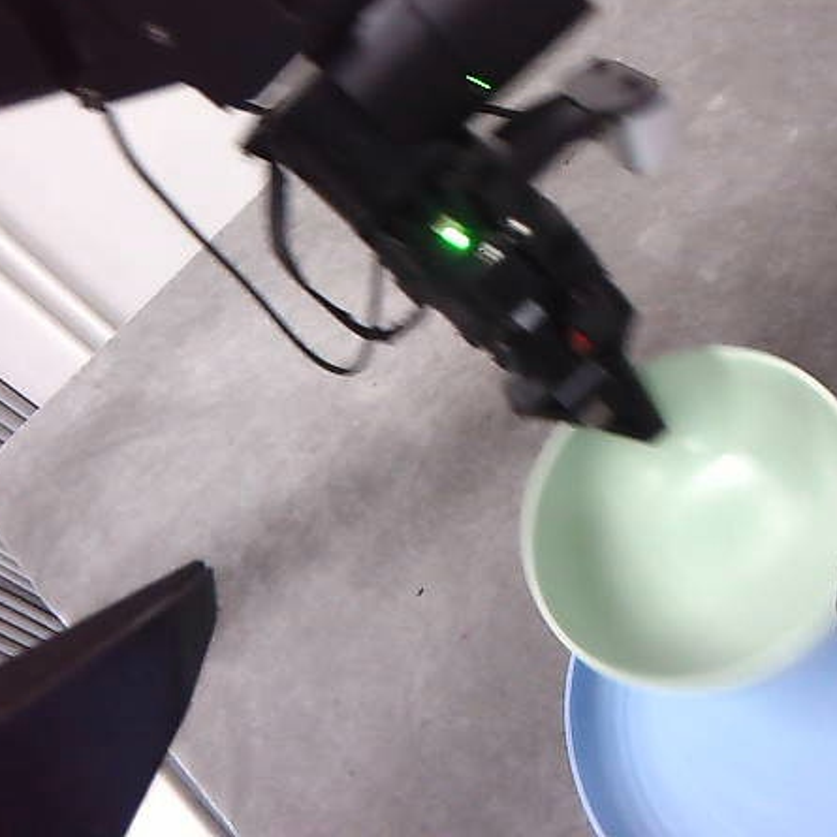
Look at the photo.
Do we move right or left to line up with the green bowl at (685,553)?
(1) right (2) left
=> 1
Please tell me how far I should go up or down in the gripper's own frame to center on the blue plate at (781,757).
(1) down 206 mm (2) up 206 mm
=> 1
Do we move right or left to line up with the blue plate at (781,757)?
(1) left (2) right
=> 2
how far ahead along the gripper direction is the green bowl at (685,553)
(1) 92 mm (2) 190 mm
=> 2
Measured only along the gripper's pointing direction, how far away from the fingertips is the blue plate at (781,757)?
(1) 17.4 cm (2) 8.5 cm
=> 1
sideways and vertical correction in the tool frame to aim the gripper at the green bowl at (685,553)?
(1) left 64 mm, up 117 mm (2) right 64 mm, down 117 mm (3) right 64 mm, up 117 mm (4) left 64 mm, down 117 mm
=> 2
